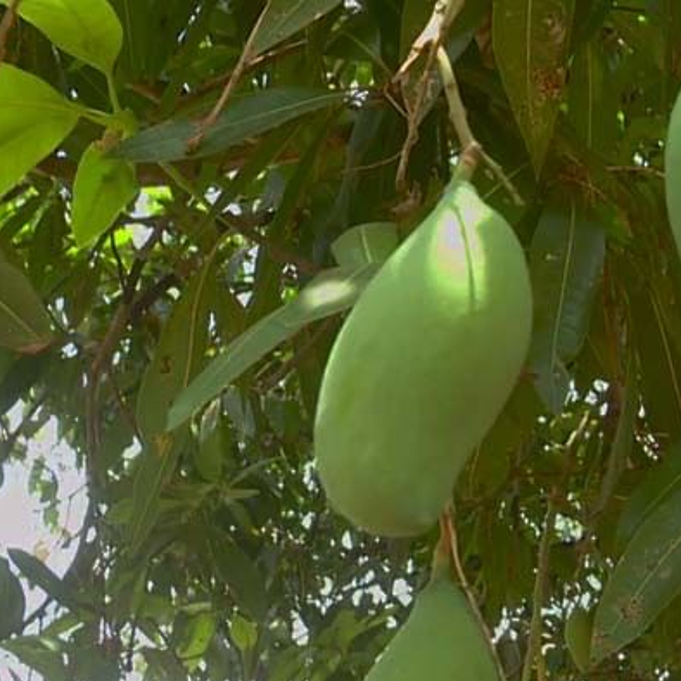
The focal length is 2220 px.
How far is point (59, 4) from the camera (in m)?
1.134
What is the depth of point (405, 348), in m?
0.764
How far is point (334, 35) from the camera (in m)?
1.390
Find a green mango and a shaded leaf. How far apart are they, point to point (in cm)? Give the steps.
Green mango: at (424, 367), depth: about 76.1 cm
Shaded leaf: at (227, 125), depth: about 120.5 cm
Offset in the image plane: about 20.0 cm
Depth offset = 120.5 - 76.1 = 44.4 cm
Straight-line distance = sqrt(offset in the image plane^2 + depth offset^2) = sqrt(20.0^2 + 44.4^2) = 48.7 cm
